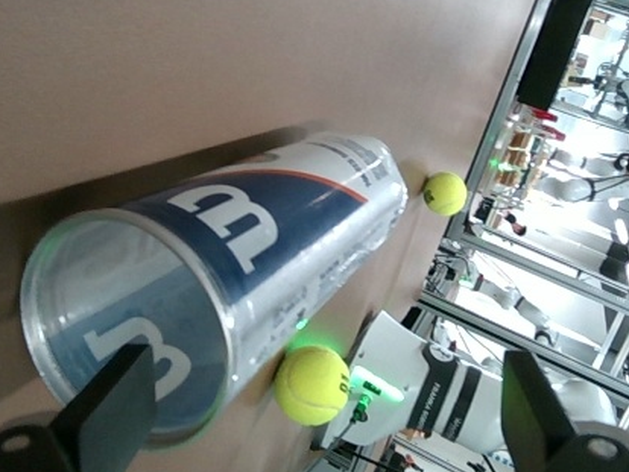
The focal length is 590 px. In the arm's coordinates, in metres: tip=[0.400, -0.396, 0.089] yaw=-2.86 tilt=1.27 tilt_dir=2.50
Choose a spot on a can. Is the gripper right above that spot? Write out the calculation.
Can: at (204, 270)
Where the gripper would land: (216, 324)
Error right in the picture: about 0.010 m, after correcting for the viewing angle (in raw pixels, the point is left of the landing spot)
Error up in the picture: about 0.011 m
Picture right, in the arm's axes = (cos(yaw), sin(yaw)) = (cos(-2.86), sin(-2.86)) = (-0.961, -0.278)
Picture up, in the arm's axes = (-sin(yaw), cos(yaw)) = (0.278, -0.961)
Move = error right * picture right + error up * picture up = 0.010 * (-0.961, -0.278) + 0.011 * (0.278, -0.961) = (-0.007, -0.013) m
Goal = tip + move = (0.400, -0.396) + (-0.007, -0.013) = (0.393, -0.409) m
Length of the move = sqrt((-0.007)^2 + (-0.013)^2) = 0.015 m
Lined up (within 0.02 m)? 0.015 < 0.02, so yes
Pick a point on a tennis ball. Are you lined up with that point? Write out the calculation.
Tennis ball: at (312, 374)
Where the gripper would land: (216, 324)
Error right in the picture: about 0.067 m
Error up in the picture: about -0.342 m
Picture right, in the arm's axes = (cos(yaw), sin(yaw)) = (cos(-2.86), sin(-2.86)) = (-0.961, -0.278)
Picture up, in the arm's axes = (-sin(yaw), cos(yaw)) = (0.278, -0.961)
Move = error right * picture right + error up * picture up = 0.067 * (-0.961, -0.278) + (-0.342) * (0.278, -0.961) = (-0.159, 0.310) m
Goal = tip + move = (0.400, -0.396) + (-0.159, 0.310) = (0.241, -0.086) m
Length of the move = sqrt((-0.159)^2 + 0.310^2) = 0.348 m
Lined up (within 0.02 m)? 0.348 >= 0.02, so no
